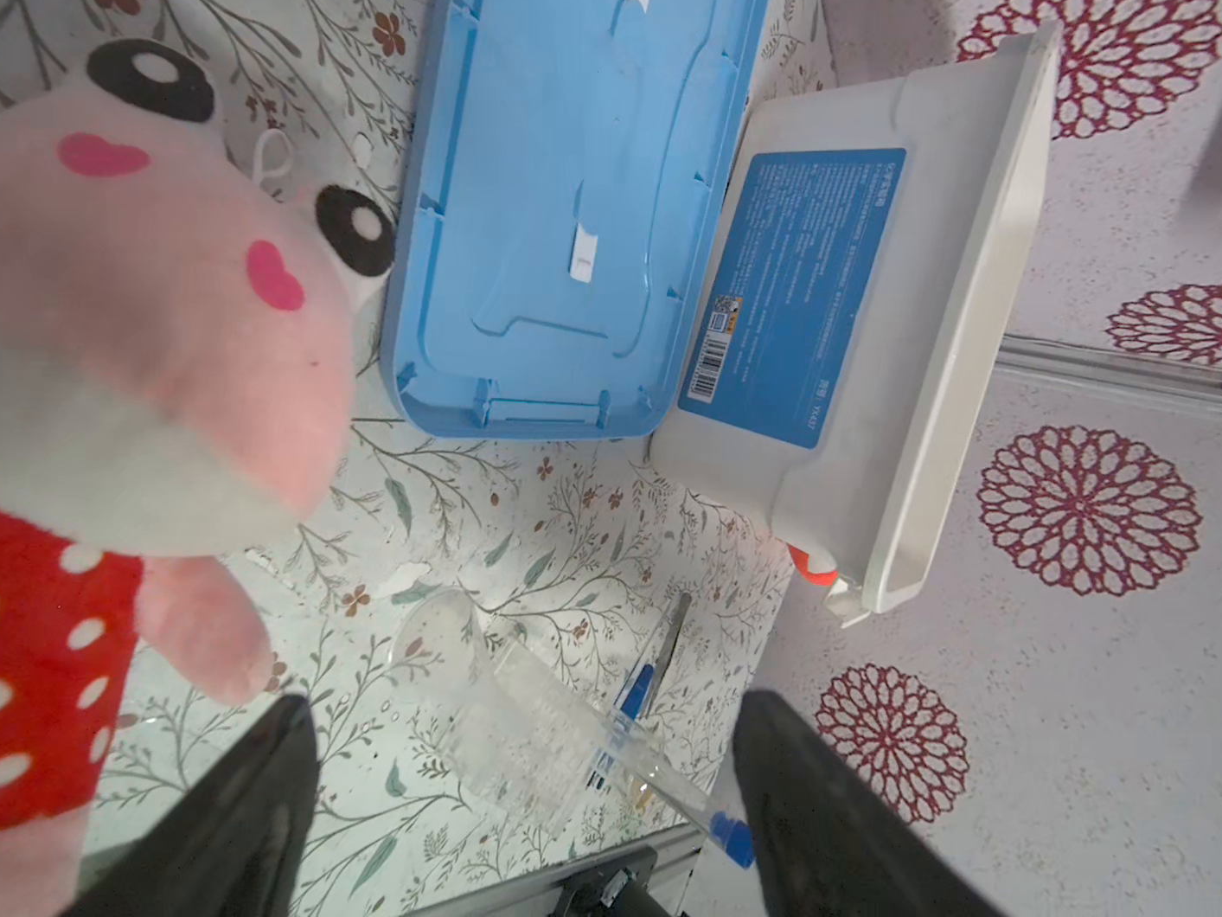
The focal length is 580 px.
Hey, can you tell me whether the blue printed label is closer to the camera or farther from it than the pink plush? farther
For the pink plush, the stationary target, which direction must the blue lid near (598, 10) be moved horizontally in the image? left
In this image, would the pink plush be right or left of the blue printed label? left
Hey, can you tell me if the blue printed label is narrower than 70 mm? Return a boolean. false
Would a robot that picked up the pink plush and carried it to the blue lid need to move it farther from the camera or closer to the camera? farther
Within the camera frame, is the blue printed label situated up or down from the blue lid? down
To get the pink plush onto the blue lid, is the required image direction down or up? up
